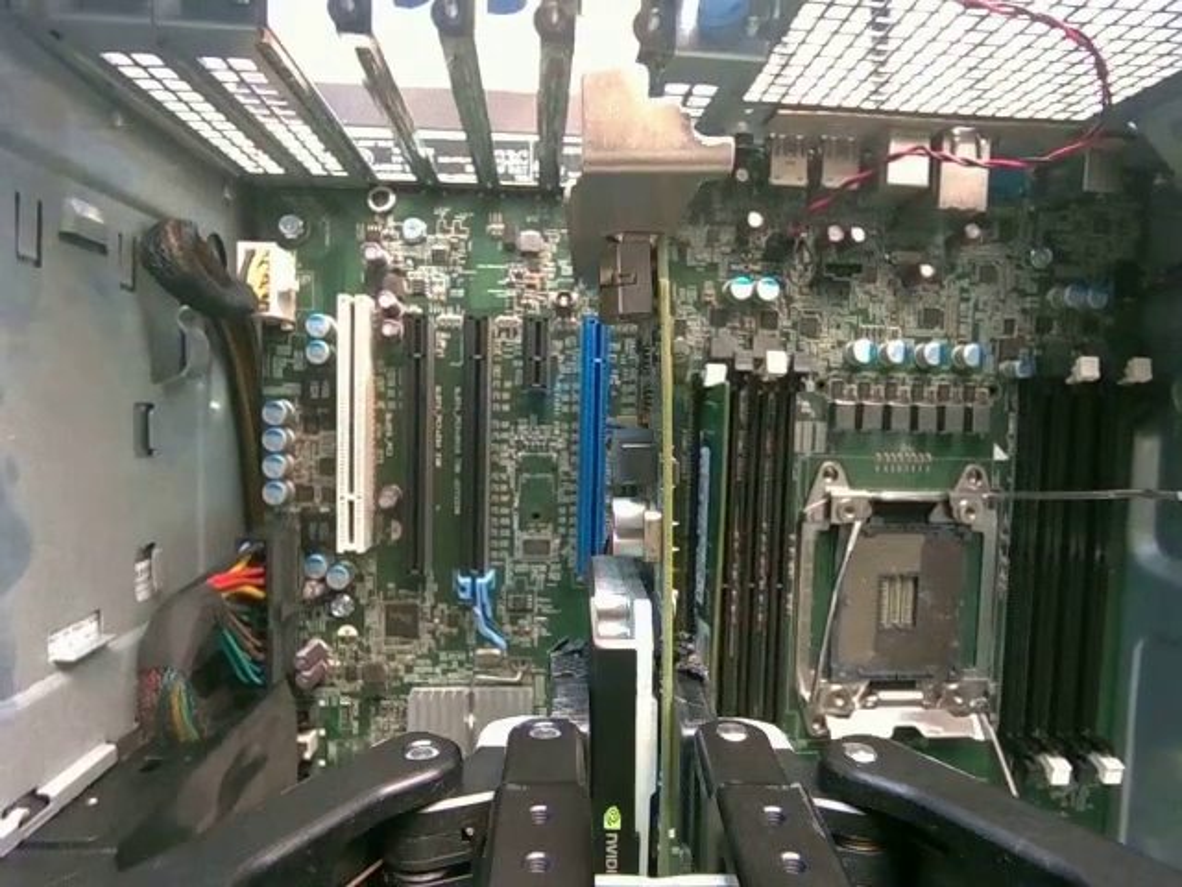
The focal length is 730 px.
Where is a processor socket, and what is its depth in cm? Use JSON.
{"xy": [905, 599], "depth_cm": 27.2}
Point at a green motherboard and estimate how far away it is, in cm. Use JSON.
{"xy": [518, 498], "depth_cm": 26.0}
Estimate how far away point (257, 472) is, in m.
0.25
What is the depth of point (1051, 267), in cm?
26.8
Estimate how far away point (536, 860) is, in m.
0.08
